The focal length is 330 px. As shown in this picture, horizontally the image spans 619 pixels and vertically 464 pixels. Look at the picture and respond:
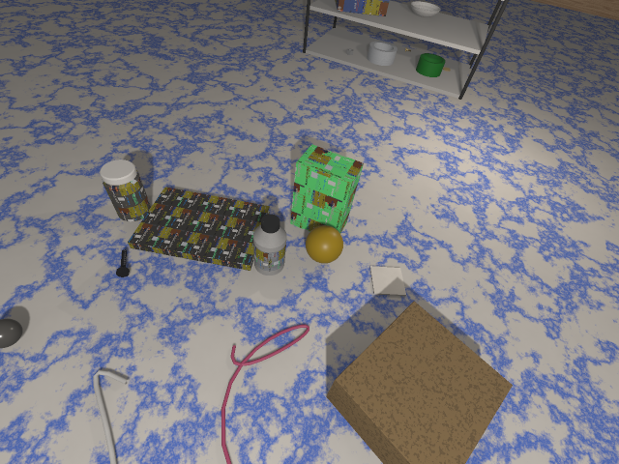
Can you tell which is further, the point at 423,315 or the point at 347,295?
the point at 347,295

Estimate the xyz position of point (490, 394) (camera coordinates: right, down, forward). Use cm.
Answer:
(23.0, 20.6, 41.7)

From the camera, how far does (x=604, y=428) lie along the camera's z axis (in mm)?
482

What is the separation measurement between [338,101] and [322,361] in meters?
0.82

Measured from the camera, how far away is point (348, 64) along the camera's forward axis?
122.7 cm

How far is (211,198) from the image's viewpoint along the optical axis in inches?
26.65

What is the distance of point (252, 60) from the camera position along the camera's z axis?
1.17 m

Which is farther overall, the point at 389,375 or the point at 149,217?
the point at 149,217

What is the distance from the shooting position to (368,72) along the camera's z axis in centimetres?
120.7

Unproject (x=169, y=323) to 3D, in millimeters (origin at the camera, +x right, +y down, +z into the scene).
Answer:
(-218, 143, 515)

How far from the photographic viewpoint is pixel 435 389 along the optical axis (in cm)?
41.5

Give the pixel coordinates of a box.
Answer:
[419, 393]

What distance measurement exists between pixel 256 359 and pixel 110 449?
20.0cm

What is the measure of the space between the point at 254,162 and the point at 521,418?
0.70 metres

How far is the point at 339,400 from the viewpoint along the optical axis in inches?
17.05

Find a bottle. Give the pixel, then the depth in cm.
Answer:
[270, 246], 53.0 cm

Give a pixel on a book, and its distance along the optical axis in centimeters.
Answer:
(200, 228), 62.2 centimeters

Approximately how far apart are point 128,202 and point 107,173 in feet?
0.20

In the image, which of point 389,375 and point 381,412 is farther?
point 389,375

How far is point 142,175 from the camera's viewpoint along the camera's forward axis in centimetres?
72.5
